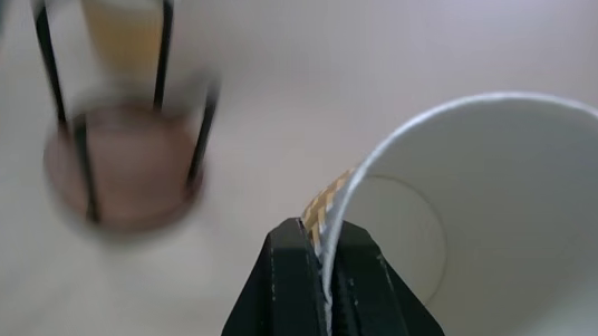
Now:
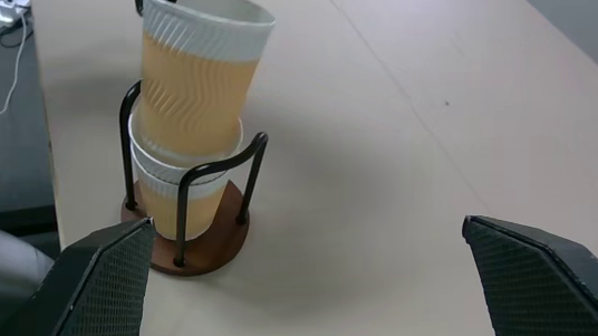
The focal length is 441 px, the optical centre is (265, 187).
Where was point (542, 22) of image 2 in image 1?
out of view
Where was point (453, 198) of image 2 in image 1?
hidden
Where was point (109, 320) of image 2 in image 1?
on the gripper
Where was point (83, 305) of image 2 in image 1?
on the gripper
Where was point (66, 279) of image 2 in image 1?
on the gripper
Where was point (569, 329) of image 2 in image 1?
on the gripper
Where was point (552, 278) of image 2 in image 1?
on the gripper
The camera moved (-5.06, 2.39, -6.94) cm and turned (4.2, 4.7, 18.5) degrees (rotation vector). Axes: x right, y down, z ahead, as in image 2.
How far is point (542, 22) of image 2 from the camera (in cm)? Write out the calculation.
Same point in image 1: out of view, so can't triangulate
Estimated depth: about 74.4 cm
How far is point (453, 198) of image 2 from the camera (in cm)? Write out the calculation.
Same point in image 1: hidden, so can't triangulate
Estimated depth: about 44.3 cm
